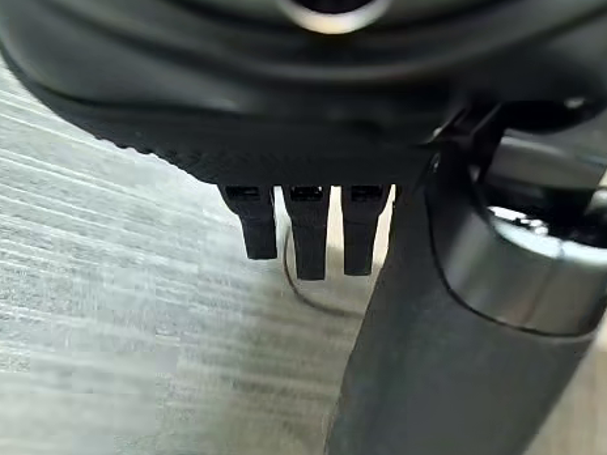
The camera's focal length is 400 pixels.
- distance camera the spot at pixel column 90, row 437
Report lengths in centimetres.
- Looks like 53.2 centimetres.
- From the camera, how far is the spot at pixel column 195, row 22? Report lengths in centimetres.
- About 4.9 centimetres.
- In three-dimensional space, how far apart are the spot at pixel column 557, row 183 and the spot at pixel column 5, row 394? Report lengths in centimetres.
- Around 65.3 centimetres, point to point.
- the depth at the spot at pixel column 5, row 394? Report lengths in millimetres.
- Depth: 518 millimetres.
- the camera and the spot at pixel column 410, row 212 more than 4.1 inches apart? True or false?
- false
